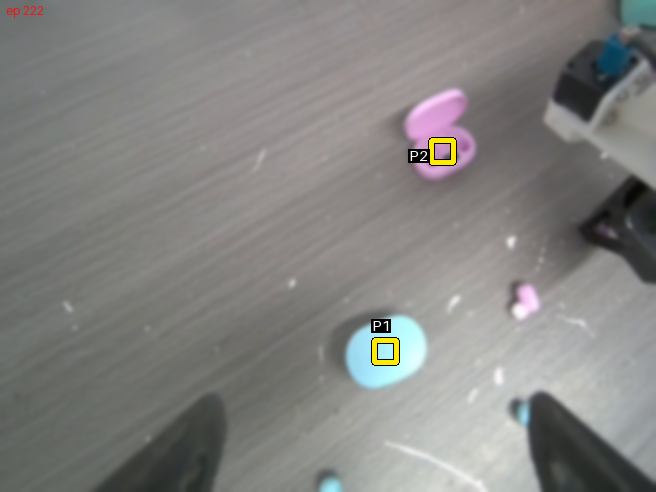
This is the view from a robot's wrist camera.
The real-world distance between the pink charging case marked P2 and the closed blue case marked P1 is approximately 16.8 centimeters.
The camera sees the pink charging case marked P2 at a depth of 28.2 centimeters.
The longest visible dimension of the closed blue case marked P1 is 5.9 centimeters.
